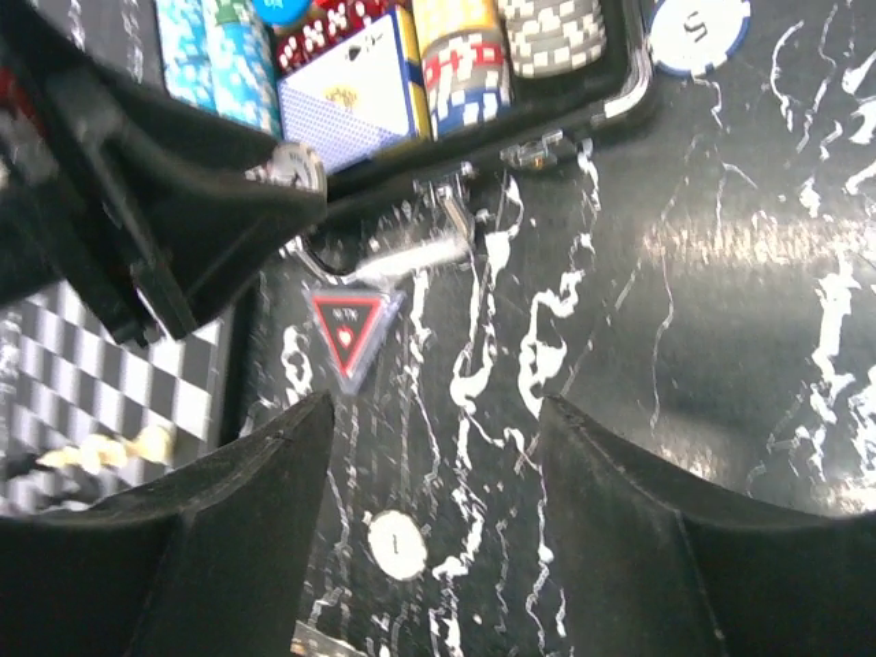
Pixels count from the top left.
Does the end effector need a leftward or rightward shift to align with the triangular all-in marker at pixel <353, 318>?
left
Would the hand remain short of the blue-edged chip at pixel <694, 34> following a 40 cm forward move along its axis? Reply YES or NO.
NO
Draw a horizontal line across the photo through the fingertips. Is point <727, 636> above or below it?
below
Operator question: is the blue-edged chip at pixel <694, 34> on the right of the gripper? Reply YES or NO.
YES
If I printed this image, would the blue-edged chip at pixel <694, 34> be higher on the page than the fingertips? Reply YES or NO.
YES
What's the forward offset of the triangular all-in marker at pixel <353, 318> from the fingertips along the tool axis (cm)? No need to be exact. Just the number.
13
